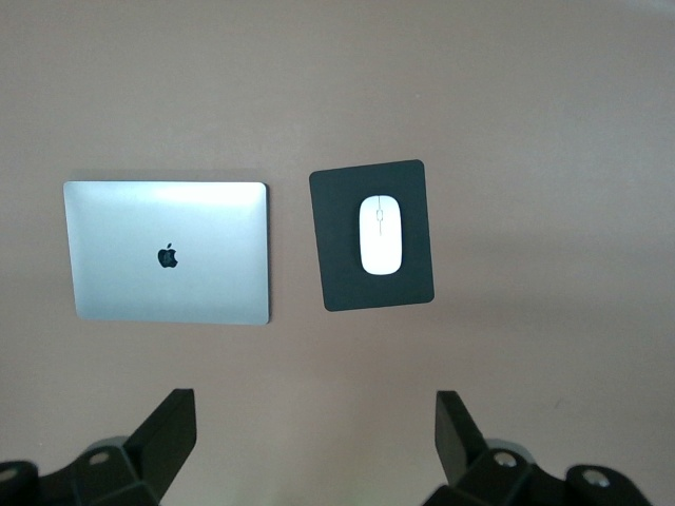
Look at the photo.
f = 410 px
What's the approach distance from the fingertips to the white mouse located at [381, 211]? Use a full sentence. The axial distance from the jaws to the white mouse located at [381, 211] is 41.6 cm.
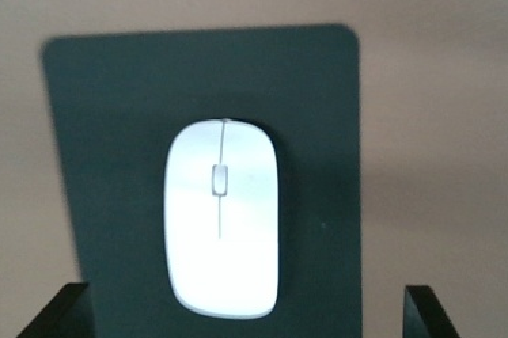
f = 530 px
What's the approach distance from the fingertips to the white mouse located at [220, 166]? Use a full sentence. The axial distance from the jaws to the white mouse located at [220, 166] is 9.5 cm.
